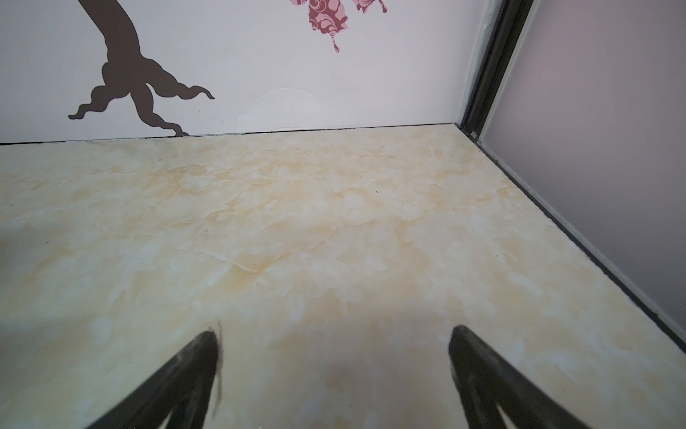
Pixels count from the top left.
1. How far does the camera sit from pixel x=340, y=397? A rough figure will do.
16 centimeters.
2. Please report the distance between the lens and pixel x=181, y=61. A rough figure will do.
40 centimeters.
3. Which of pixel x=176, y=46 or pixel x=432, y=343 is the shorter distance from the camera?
Pixel x=432, y=343.
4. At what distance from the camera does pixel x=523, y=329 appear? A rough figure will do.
18 centimeters.
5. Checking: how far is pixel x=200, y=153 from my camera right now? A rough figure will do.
38 centimeters.
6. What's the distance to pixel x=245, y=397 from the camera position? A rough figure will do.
16 centimeters.
